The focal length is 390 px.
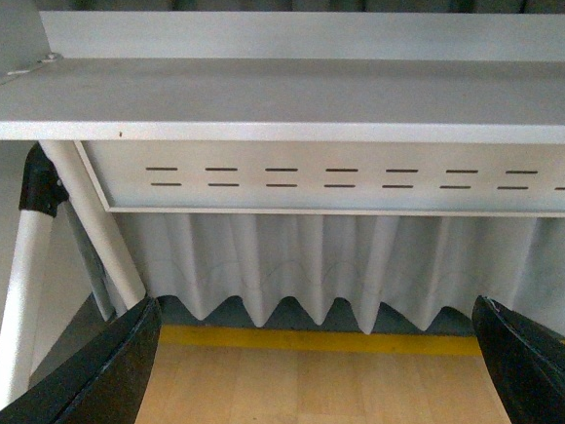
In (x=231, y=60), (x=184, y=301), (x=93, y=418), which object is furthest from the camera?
(x=184, y=301)

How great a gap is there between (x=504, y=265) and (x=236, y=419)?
542 millimetres

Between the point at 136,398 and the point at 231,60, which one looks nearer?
the point at 136,398

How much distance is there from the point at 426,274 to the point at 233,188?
1.305 ft

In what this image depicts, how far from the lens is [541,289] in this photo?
27.94 inches

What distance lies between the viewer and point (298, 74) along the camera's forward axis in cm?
50.3

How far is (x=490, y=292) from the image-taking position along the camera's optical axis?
0.703 m

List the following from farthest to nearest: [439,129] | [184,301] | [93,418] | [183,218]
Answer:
1. [184,301]
2. [183,218]
3. [439,129]
4. [93,418]

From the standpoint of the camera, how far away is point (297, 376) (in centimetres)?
78.2

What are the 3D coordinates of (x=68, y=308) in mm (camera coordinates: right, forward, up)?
(-366, 652, -165)

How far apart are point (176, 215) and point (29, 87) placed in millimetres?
295

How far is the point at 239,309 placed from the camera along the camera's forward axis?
2.715 ft

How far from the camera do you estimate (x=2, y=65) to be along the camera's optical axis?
0.438 metres

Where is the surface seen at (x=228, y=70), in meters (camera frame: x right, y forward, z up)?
(-0.069, 0.496, 0.180)

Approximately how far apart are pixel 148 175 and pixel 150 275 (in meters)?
0.274

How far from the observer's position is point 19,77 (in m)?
0.459

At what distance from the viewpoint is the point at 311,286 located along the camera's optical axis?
723 millimetres

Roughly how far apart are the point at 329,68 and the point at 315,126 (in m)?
0.202

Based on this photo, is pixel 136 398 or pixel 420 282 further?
pixel 420 282

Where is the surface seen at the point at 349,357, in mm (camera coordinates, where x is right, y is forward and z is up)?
(143, 831, -312)

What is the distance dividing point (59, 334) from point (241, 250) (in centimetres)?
33.1

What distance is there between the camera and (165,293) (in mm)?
778

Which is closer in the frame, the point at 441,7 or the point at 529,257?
the point at 441,7
